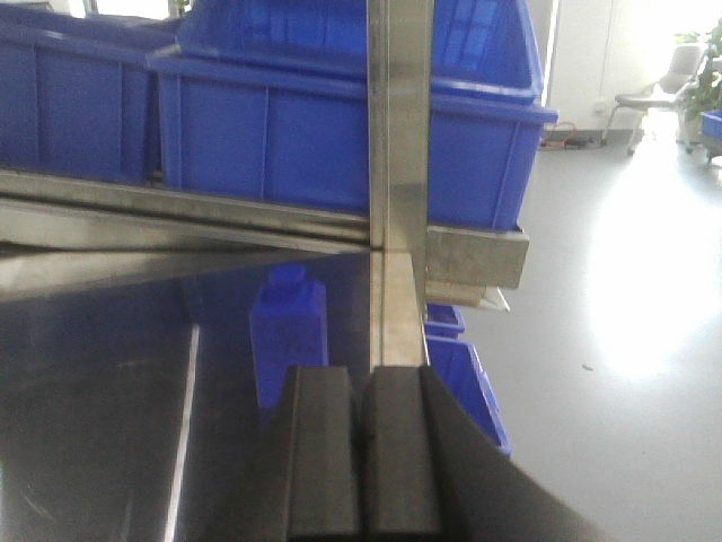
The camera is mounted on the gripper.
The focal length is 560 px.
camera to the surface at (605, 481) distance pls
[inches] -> 51
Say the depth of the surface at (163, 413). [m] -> 0.37
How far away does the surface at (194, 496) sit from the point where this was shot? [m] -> 0.30
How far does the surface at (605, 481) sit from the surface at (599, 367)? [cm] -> 46
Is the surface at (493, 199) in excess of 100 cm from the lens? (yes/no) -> no
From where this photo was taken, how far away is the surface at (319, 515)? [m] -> 0.08
